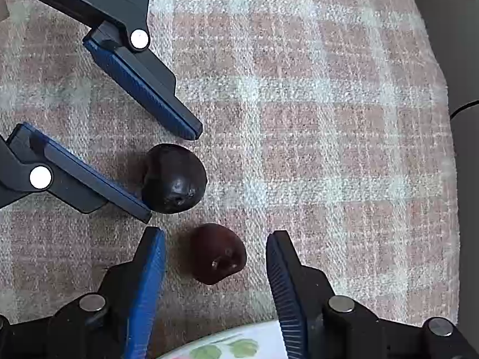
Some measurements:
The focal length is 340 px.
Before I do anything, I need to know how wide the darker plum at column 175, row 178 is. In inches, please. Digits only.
1.0
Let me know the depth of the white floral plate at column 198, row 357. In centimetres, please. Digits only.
10.5
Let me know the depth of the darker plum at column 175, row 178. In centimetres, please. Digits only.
12.5
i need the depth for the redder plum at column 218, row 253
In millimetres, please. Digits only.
124
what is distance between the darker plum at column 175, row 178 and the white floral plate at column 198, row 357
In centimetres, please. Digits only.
6.6
